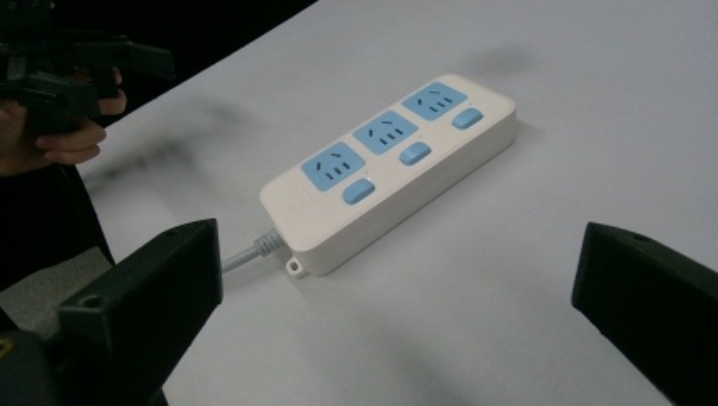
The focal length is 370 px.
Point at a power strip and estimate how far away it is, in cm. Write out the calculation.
Pixel: (347, 193)
Edge pixels: (284, 237), (498, 95)
Size in pixels = √((498 - 284)² + (237 - 95)²) = 257 px
Actual size ≈ 16.3 cm
Depth = focal length · actual size / size in pixels = 370 · 16.3 / 257 = 23.5 cm
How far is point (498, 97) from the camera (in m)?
0.238
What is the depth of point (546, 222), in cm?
19.8
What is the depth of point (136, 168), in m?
0.396
